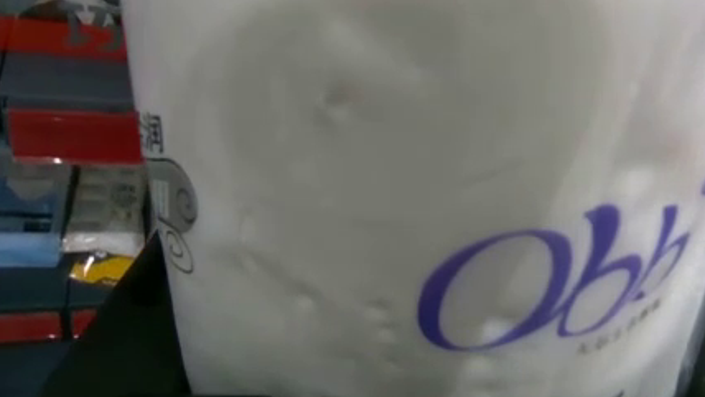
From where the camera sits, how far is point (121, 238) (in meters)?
0.73

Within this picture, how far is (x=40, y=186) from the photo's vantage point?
729 millimetres

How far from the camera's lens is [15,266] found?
703mm

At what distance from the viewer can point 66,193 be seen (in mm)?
739

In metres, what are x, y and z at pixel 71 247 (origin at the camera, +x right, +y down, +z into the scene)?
(-0.364, 0.064, 0.711)

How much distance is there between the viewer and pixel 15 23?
36.5 cm

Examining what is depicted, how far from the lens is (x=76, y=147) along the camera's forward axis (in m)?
0.39

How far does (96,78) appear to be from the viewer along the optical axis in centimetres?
39.3

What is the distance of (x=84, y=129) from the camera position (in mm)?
381

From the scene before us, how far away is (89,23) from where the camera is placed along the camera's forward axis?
0.37 meters
